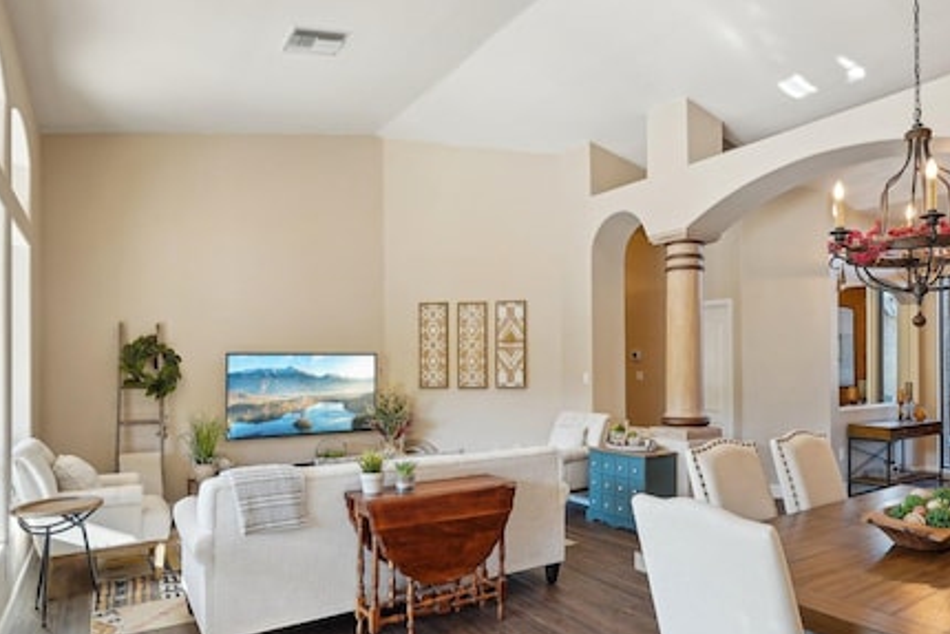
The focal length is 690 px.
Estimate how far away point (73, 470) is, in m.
4.500
